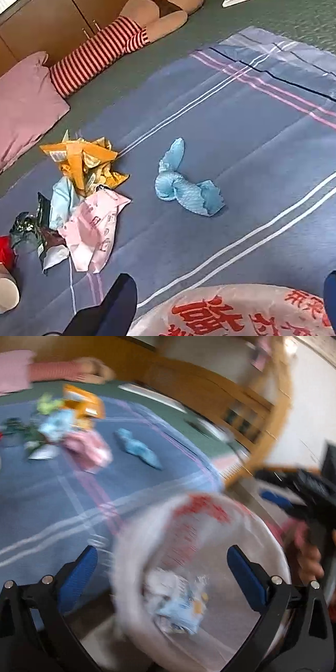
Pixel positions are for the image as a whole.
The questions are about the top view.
Going straight from the orange wrapper at (x=84, y=159) to the striped plush toy at (x=130, y=28) covers 34.7 inches.
Seen from the camera, the red packet at (x=0, y=252) lies further off than the white bin bag at (x=237, y=324) by about 11.6 inches.
Taking depth into account, the white bin bag at (x=237, y=324) and pixel (x=233, y=26) are 30.7 inches apart.
The red packet at (x=0, y=252) lies at a distance from the pink pillow at (x=2, y=124) of about 26.2 inches.
In camera coordinates, the pink pillow at (x=2, y=124) has a depth of 39.6 inches.
In camera coordinates, the blue crumpled cloth at (x=187, y=185) has a depth of 13.4 inches.
